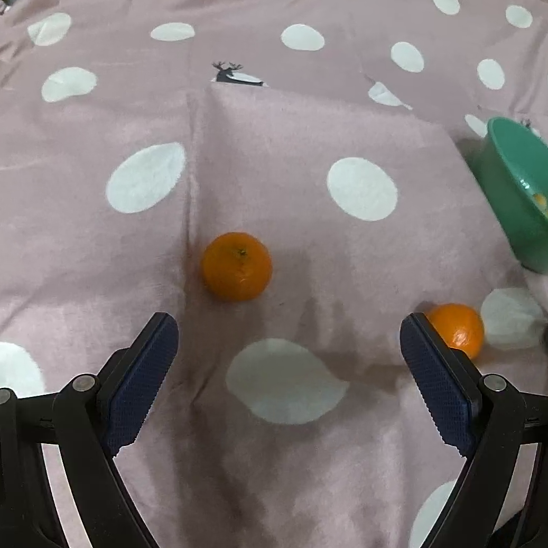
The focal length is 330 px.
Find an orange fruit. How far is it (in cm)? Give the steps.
Position in the image: (235, 261)
Opposite edges: (201, 266), (271, 266)
Size in the image = 271 − 201 = 70 px
True size ≈ 4.3 cm
Depth = focal length × true size ÷ size in the image = 330 × 4.3 ÷ 70 = 20.3 cm
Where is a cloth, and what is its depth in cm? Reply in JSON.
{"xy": [89, 156], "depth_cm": 23.6}
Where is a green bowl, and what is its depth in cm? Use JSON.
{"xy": [538, 246], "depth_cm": 25.8}
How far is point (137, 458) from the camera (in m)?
0.118
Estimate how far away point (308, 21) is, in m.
0.471
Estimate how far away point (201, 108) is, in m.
0.270
